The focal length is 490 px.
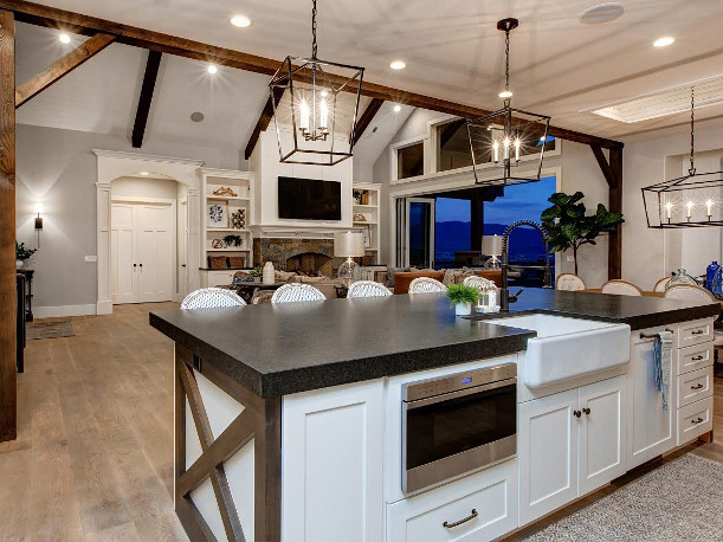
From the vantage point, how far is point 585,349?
2.02 meters

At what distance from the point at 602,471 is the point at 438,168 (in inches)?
331

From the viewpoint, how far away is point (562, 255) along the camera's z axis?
26.4ft

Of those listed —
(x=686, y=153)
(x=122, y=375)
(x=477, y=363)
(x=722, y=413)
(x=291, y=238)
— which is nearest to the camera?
(x=477, y=363)

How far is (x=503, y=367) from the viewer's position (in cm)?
181

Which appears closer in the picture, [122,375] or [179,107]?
[122,375]

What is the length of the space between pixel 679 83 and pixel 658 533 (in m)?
4.33

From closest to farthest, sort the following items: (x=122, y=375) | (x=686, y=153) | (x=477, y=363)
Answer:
(x=477, y=363)
(x=122, y=375)
(x=686, y=153)

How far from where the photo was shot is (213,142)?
32.5 ft

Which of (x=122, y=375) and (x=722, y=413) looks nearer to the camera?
(x=722, y=413)

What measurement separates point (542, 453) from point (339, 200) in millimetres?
8740

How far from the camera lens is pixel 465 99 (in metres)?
5.33

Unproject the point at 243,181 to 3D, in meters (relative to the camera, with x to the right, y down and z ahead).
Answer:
(-2.43, -1.84, 10.10)

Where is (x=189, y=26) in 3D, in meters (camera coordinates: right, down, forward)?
(-1.24, -1.76, 3.55)

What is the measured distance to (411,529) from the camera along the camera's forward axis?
160cm

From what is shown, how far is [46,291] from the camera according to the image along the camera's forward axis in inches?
335

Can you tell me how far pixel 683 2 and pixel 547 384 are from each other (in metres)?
2.85

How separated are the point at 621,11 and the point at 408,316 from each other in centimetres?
263

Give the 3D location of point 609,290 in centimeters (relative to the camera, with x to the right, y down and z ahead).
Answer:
(247, 19, 482)

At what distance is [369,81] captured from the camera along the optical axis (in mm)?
4761

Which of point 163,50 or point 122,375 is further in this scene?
point 122,375

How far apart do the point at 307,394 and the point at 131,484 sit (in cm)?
175

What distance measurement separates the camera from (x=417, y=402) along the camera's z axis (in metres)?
1.56
